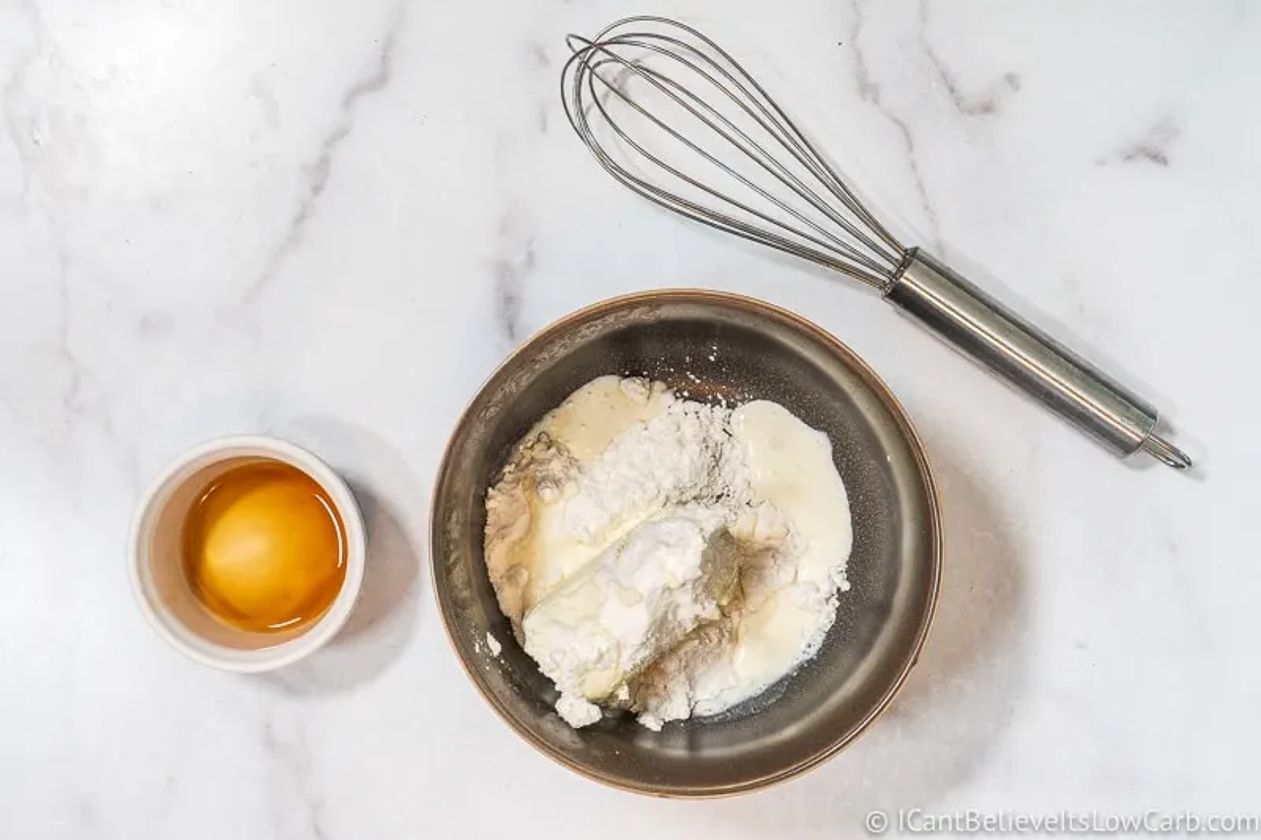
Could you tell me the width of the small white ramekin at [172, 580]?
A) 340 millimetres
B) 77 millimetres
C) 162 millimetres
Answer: B
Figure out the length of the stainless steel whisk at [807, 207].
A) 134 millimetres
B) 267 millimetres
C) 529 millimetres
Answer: B
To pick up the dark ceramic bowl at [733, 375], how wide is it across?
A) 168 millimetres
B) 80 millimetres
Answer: A
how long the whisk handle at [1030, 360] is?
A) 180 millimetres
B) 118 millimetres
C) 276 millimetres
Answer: B
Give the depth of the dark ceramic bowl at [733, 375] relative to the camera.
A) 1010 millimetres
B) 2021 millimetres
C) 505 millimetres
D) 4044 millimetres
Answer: C
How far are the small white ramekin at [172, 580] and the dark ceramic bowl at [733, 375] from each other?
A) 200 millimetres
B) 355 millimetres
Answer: A
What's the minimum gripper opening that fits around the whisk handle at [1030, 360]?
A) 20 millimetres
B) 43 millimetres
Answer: A
